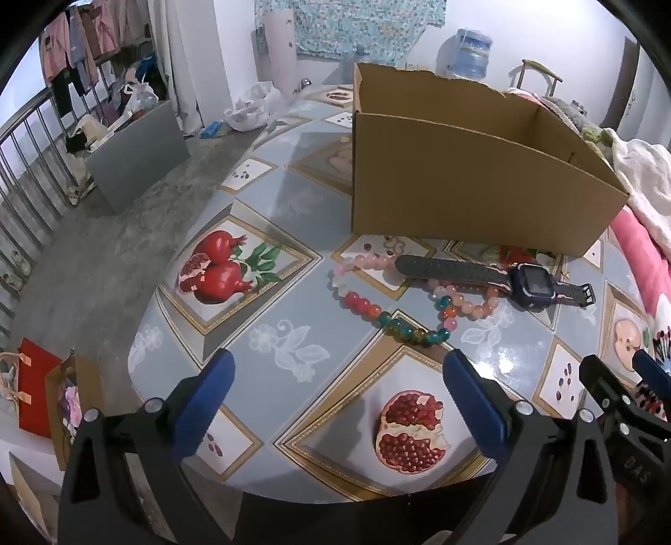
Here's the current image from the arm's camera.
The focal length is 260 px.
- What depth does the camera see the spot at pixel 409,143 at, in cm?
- 14.8 cm
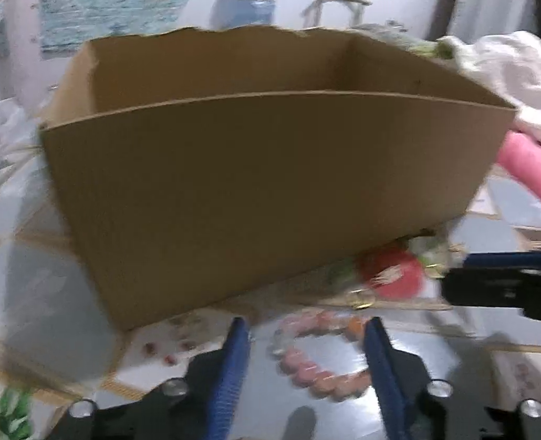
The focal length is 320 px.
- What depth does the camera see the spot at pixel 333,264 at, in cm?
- 20.0 cm
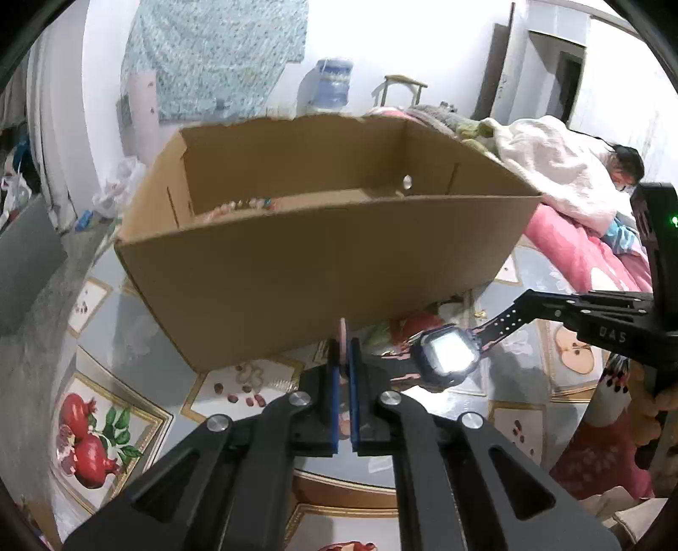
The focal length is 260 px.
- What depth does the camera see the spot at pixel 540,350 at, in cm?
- 19.2 cm
